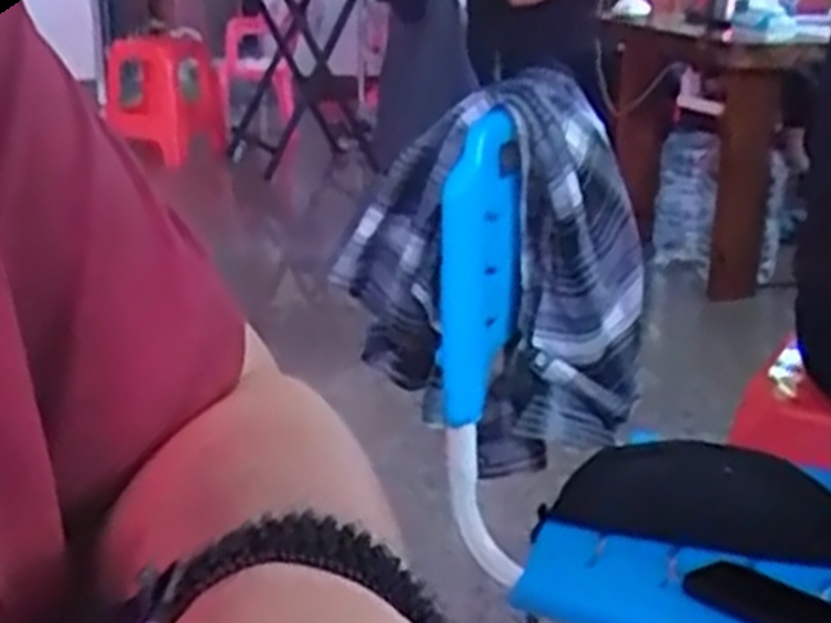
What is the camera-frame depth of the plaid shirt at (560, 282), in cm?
111.4
